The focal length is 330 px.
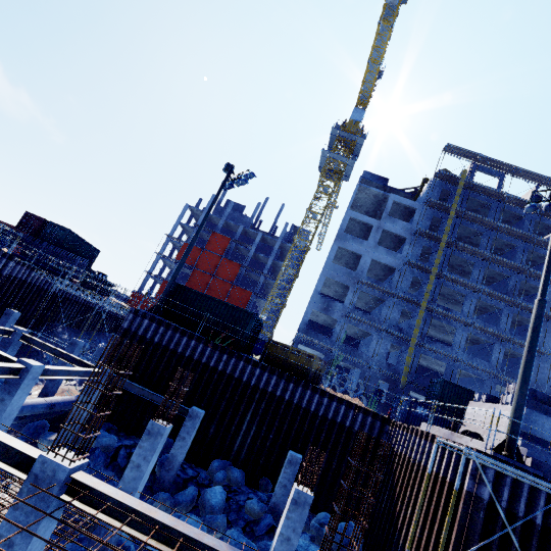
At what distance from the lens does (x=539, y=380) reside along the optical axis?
32.4 m

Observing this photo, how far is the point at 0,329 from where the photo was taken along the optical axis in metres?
15.5

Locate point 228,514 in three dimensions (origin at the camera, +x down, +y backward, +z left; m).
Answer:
(10.38, -13.67, 2.05)

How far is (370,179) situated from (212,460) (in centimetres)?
3953

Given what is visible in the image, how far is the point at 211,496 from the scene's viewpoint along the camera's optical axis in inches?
530

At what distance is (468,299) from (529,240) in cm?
996

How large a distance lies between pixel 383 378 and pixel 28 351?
32.4 metres

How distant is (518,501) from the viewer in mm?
8984

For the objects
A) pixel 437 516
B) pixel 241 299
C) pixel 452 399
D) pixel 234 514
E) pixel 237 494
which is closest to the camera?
pixel 437 516

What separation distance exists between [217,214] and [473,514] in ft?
219

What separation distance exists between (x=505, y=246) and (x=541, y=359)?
13473mm

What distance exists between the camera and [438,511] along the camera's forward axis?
1034cm

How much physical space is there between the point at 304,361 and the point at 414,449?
6.94 m

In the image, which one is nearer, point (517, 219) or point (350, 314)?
point (350, 314)

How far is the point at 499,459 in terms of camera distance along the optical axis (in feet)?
30.9

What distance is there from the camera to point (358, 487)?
5355 millimetres

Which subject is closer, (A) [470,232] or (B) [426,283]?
(B) [426,283]

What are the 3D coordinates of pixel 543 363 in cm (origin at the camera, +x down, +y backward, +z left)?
(917, -3295, -2768)

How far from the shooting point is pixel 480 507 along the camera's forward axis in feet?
29.3

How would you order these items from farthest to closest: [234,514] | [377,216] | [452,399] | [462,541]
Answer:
[377,216]
[452,399]
[234,514]
[462,541]

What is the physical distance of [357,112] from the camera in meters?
57.0

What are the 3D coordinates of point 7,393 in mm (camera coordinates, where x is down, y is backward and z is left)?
(3856, -10565, 8709)
